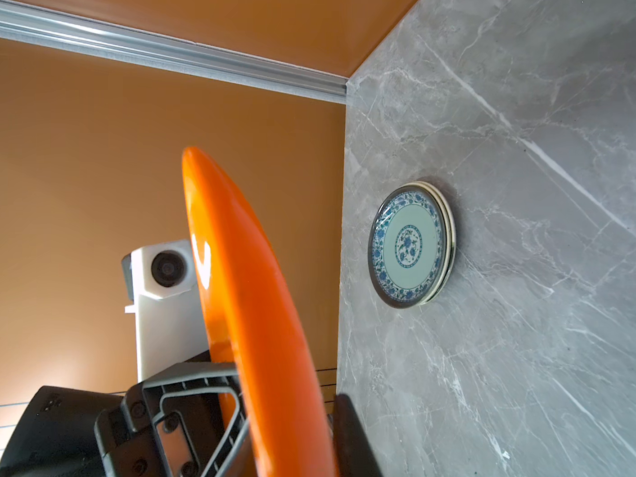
### Range to the spot at 468,276? Reply in plain English.
It's about 334 mm away.

### What's the distance from my viewpoint to the spot at 175,280? Reply in plain English.
The camera is 193 mm from the spot at 175,280.

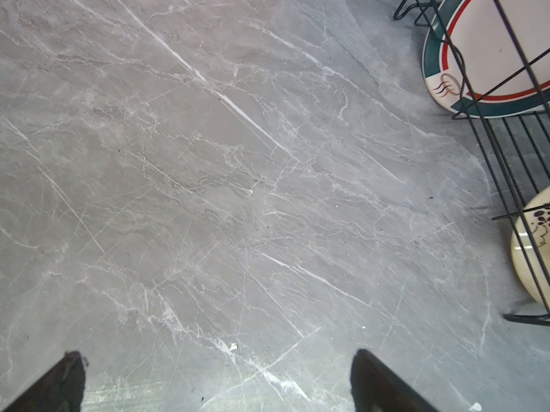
### Range to the spot at 339,373? Reply in plain English.
It's about 288 mm away.

### What's the distance from my viewpoint to the spot at 409,196? Reply in plain English.
The camera is 368 mm from the spot at 409,196.

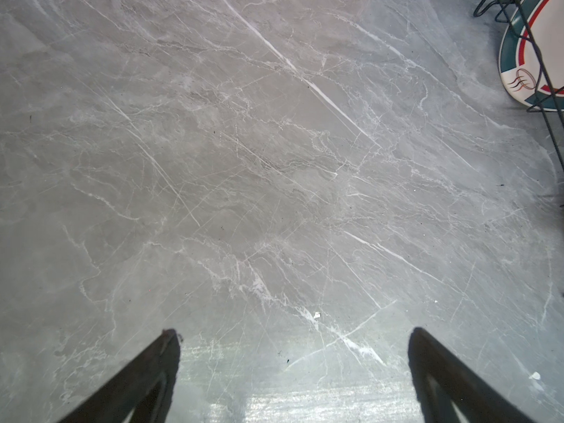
### Range to the spot at 88,20? Reply in plain English.
It's about 321 mm away.

### What's the distance from my viewpoint to the spot at 557,26? Reply in plain English.
The camera is 273 mm from the spot at 557,26.

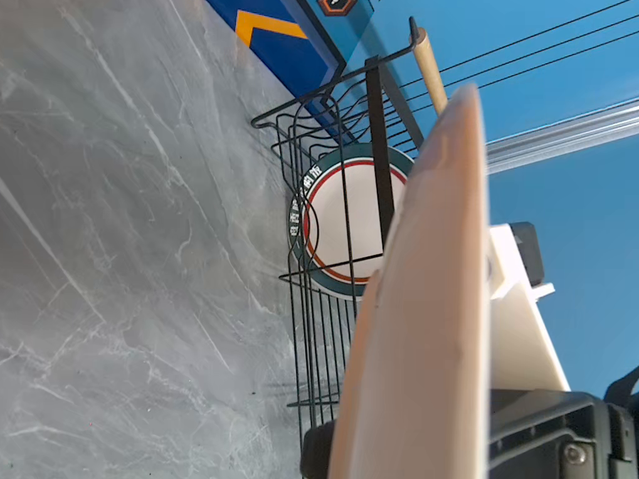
### Range to the spot at 574,235? Reply in plain English.
It's about 754 mm away.

### What's the distance from my viewpoint to the spot at 68,464? Reply in plain English.
The camera is 240 mm from the spot at 68,464.

